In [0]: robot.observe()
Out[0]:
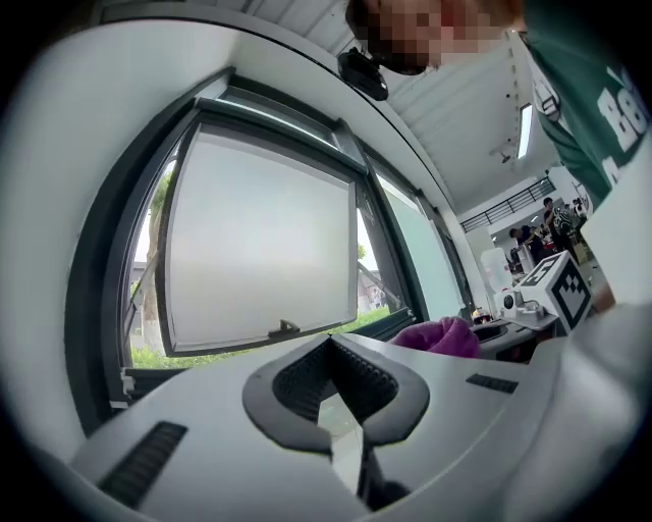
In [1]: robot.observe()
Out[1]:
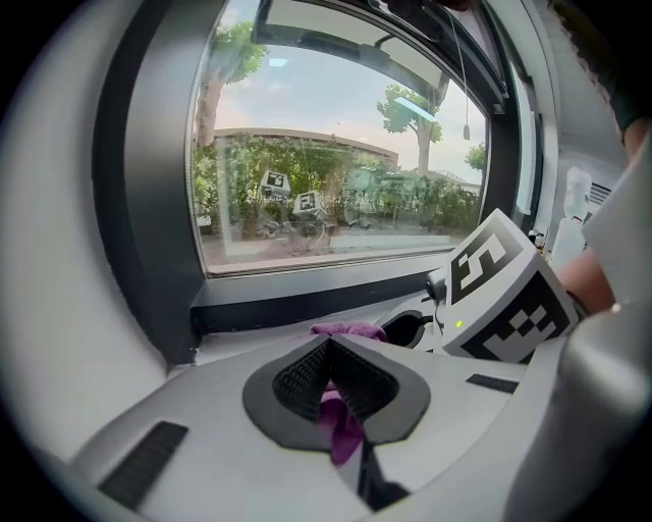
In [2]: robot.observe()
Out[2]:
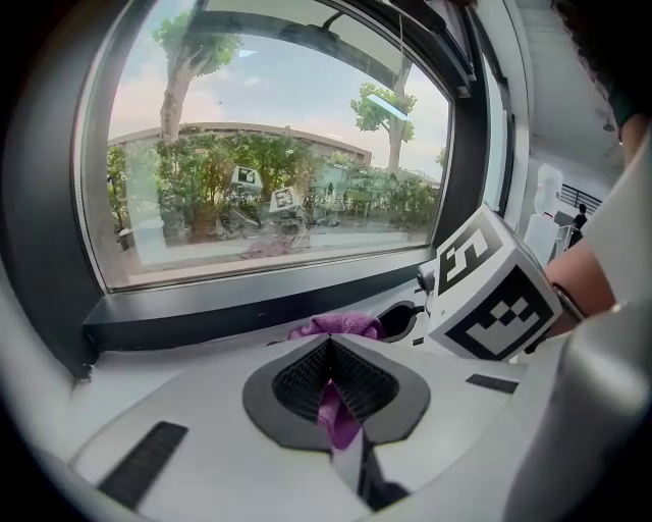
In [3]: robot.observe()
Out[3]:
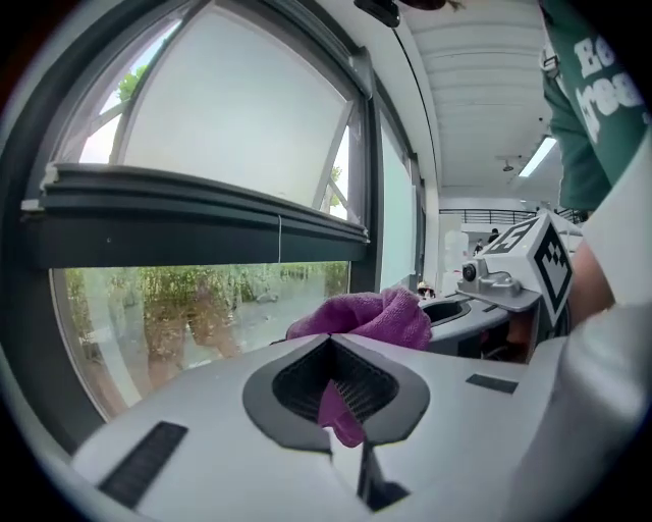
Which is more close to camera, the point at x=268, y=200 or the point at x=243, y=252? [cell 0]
point at x=243, y=252
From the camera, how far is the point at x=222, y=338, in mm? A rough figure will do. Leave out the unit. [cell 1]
178
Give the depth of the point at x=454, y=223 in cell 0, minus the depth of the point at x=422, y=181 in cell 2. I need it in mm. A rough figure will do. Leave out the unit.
1905
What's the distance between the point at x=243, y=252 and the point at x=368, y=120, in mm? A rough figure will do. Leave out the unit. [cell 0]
1436
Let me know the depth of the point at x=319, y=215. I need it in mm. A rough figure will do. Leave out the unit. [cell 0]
691
